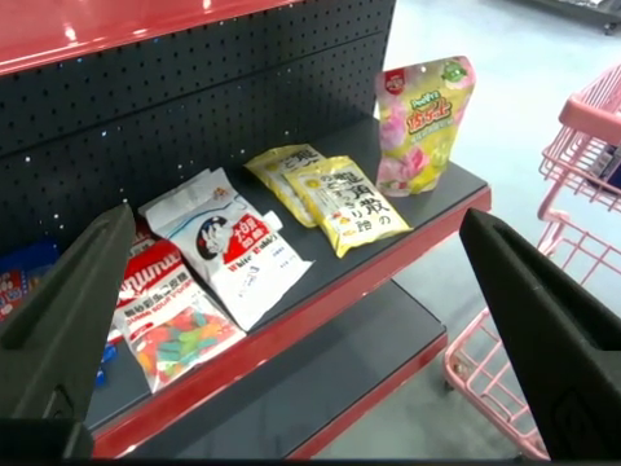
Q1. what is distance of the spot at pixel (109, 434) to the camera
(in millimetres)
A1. approximately 420 mm

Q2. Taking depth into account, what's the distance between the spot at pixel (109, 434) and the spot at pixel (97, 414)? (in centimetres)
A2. approximately 2.4 cm

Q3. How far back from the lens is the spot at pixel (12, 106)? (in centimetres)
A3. approximately 45.0 cm

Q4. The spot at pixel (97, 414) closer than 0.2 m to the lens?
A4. no

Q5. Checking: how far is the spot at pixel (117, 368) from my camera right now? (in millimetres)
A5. approximately 458 mm

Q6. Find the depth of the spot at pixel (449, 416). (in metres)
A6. approximately 0.971 m

